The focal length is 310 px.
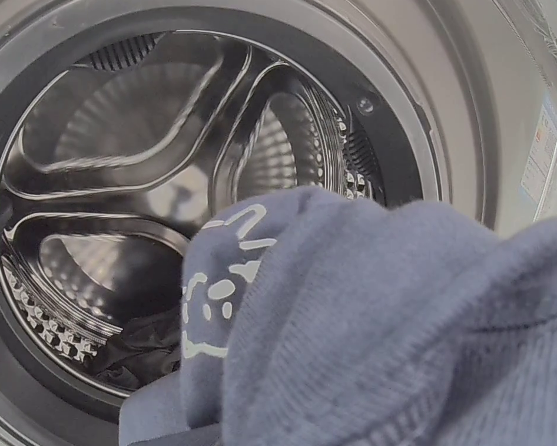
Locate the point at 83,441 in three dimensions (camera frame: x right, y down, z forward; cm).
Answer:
(-13.2, 14.3, 15.7)

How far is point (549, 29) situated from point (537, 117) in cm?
8.9

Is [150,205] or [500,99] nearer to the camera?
[500,99]

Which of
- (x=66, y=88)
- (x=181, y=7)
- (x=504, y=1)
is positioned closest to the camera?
(x=181, y=7)

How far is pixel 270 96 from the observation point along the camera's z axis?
17.09 inches

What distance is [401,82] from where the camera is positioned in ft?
0.518

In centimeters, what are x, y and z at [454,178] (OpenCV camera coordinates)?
(13.0, -3.4, 20.4)

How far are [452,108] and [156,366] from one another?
0.332 m

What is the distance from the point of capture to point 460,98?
0.184 metres

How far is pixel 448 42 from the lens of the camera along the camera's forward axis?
166 mm

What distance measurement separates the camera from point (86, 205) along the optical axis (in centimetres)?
37.1

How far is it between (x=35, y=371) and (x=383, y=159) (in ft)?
0.935

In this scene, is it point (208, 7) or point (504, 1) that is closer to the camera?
point (208, 7)

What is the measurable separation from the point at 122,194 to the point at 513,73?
0.443 meters

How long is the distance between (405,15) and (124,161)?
0.348 metres

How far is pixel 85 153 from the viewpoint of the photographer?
0.356m

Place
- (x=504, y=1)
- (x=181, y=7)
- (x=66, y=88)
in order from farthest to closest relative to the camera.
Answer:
(x=66, y=88), (x=504, y=1), (x=181, y=7)

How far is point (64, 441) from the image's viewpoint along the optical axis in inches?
5.67

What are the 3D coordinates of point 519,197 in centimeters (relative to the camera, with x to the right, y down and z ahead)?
(22.6, -2.5, 23.8)

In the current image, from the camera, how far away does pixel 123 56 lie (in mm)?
156

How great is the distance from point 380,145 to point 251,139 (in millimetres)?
267

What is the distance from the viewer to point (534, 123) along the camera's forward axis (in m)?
0.221
